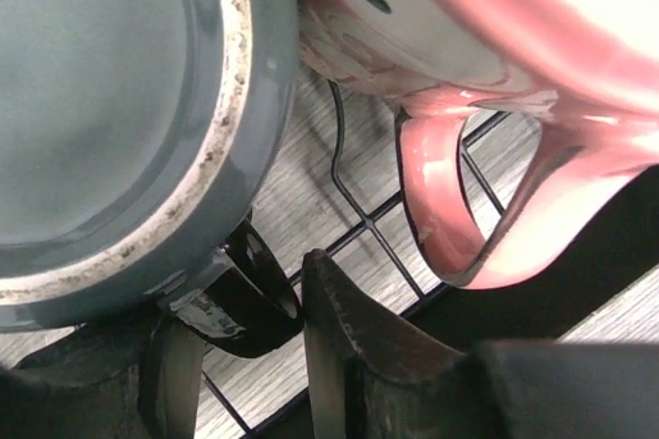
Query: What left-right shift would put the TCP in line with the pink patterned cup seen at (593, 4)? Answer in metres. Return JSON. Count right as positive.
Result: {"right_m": 0.03}
